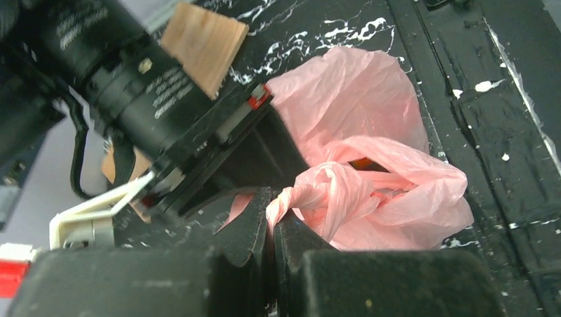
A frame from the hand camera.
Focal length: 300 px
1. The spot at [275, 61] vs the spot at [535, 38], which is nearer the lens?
The spot at [535, 38]
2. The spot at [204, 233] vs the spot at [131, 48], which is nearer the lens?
The spot at [131, 48]
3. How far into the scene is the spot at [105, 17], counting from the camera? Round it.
Approximately 0.16 m
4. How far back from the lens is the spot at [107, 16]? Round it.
Approximately 0.16 m
